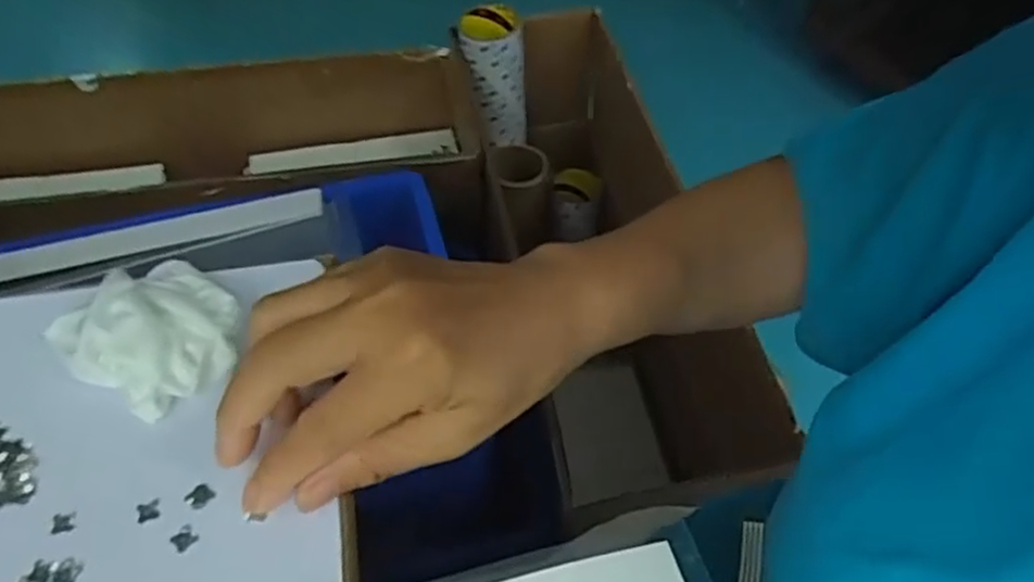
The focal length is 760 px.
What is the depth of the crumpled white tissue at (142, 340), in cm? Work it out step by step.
Edge pixels: (90, 384), (212, 278)
True size ≈ 6.8 cm
Size in the image = sqrt((212 - 90)^2 + (384 - 278)^2) = 162 px
Depth = focal length * true size / size in the image = 760 * 6.8 / 162 = 31.9 cm
